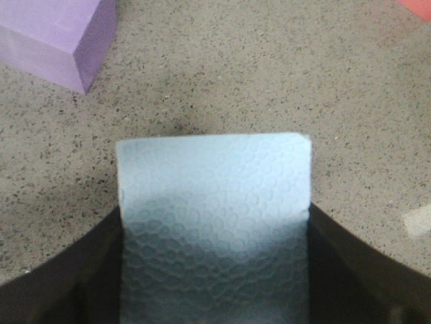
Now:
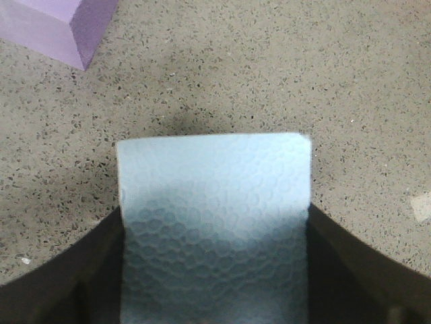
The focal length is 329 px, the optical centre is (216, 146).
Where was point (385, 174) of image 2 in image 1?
[369, 187]
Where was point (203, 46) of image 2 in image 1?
[195, 70]
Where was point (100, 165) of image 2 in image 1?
[100, 181]
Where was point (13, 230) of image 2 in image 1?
[17, 244]
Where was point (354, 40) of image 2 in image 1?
[336, 63]
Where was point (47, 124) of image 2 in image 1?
[50, 144]
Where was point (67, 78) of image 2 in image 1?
[69, 102]
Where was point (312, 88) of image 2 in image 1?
[298, 108]
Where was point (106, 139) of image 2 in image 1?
[105, 157]
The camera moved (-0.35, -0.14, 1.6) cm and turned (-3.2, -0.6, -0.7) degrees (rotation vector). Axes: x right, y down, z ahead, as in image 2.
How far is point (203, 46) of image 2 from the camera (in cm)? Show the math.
Same point in image 1: (195, 70)
Lens distortion: small
Without the rotation = (195, 70) rotated by (3.2, 0.6, 0.7) degrees = (199, 50)
Parallax in x = 199 − 203 = -4 px, too small to triangulate
Depth by eye ≈ 24.6 cm
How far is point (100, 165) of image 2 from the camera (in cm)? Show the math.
Same point in image 1: (100, 181)
Lens distortion: small
Without the rotation = (100, 181) rotated by (3.2, 0.6, 0.7) degrees = (104, 161)
Parallax in x = 104 − 100 = 4 px, too small to triangulate
Depth by eye ≈ 21.3 cm
